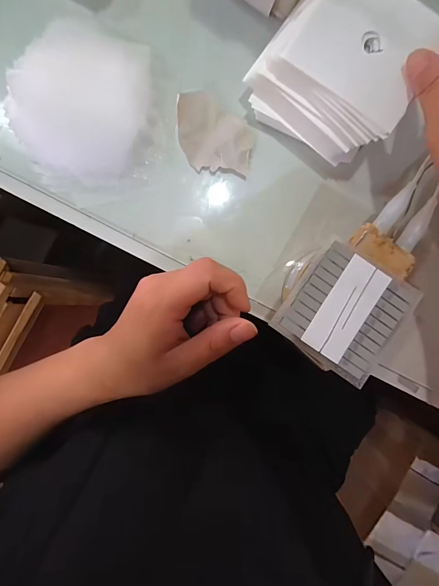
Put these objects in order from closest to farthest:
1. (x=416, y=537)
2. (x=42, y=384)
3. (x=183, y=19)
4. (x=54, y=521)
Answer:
1. (x=54, y=521)
2. (x=42, y=384)
3. (x=183, y=19)
4. (x=416, y=537)

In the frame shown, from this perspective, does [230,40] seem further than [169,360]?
Yes

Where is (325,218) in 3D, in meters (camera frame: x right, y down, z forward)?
(0.101, -0.071, 0.289)

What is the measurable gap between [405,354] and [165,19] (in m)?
0.388

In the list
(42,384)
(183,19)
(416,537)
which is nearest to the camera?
(42,384)

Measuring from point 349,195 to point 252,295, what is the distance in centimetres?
13.3

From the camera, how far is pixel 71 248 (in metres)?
0.933

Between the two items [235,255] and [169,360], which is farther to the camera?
[235,255]

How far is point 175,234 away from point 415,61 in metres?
0.224

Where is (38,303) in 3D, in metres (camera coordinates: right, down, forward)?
(-0.338, 0.016, 0.590)

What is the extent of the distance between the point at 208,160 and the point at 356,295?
0.567 feet

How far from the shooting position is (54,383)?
0.238 metres

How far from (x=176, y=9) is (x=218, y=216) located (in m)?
0.194

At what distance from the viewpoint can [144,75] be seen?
25.8 cm

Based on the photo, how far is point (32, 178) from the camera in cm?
27.2

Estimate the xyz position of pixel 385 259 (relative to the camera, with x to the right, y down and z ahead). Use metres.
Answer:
(0.132, -0.028, 0.244)

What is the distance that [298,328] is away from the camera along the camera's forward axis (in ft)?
0.803

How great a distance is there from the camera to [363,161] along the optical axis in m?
0.286

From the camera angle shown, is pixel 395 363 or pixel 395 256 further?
pixel 395 363

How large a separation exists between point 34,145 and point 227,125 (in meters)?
0.168

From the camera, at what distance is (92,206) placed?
0.278 meters

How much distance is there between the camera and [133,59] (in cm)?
25.9

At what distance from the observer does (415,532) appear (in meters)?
0.760
